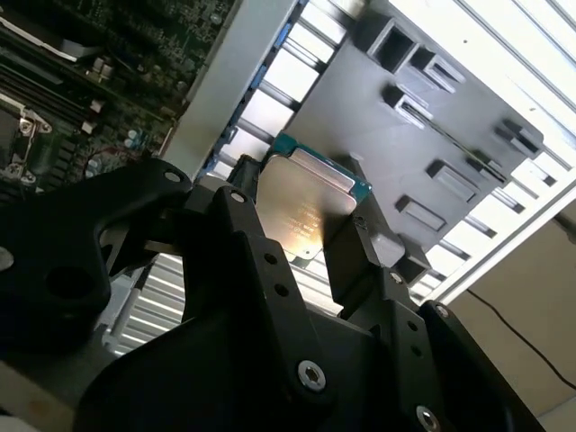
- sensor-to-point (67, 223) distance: 2.8 inches
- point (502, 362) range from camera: 76.4 inches
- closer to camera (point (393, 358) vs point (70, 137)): point (393, 358)
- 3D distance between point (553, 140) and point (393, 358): 14.9 inches
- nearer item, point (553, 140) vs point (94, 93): point (94, 93)
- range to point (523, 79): 12.7 inches
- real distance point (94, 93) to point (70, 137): 2.1 inches
